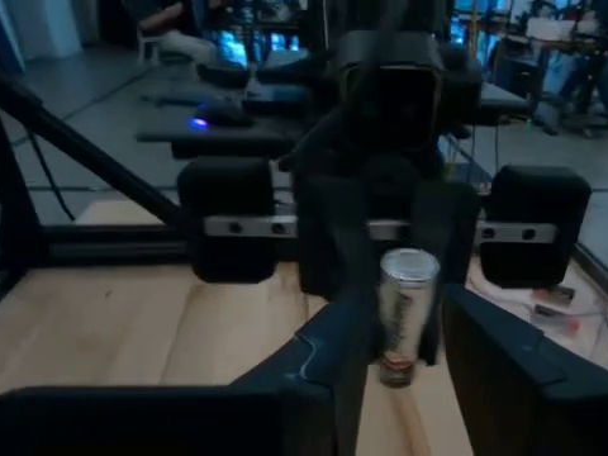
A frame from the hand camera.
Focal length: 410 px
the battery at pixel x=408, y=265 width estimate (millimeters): 13
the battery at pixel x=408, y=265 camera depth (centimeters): 11.1
